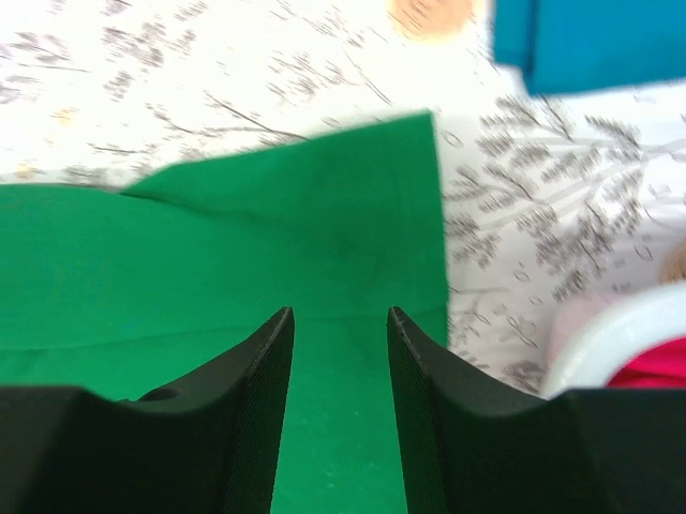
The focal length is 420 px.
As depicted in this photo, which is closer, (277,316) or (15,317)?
(277,316)

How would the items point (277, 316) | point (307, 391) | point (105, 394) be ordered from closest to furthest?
1. point (277, 316)
2. point (307, 391)
3. point (105, 394)

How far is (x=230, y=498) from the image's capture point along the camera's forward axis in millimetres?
72

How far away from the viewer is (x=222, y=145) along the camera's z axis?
0.698 ft

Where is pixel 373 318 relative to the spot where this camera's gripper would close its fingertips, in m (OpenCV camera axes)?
(0.018, 0.011, 0.077)

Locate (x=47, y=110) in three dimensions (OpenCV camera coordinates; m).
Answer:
(-0.156, -0.080, 0.220)

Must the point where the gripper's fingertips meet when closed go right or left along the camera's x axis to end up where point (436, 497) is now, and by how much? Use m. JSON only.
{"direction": "right", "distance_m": 0.017}

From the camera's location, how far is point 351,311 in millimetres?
225

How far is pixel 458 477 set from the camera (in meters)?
0.061

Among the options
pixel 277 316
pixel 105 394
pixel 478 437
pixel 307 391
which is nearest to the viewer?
pixel 478 437

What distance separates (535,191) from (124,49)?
0.694ft

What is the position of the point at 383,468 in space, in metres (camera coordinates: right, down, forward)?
(0.024, 0.125, 0.254)

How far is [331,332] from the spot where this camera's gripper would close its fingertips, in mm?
86

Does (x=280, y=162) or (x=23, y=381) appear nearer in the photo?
(x=280, y=162)

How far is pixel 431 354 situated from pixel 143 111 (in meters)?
0.195

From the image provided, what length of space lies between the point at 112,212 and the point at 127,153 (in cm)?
3.4

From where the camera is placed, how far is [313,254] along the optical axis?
21.8 cm

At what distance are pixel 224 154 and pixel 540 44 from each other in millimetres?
150

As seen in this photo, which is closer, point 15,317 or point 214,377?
point 214,377

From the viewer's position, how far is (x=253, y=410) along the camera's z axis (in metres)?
0.084

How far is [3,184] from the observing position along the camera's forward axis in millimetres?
235

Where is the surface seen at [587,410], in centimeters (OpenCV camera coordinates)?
(1.9, 1.2, 3.3)

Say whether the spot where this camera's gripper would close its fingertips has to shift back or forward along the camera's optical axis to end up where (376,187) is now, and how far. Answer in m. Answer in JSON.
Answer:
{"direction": "forward", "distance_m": 0.053}

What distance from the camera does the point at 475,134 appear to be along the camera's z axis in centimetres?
19.5

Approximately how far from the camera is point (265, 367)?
9.5 centimetres

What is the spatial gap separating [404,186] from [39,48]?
0.649ft

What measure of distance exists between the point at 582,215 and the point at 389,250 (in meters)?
0.093
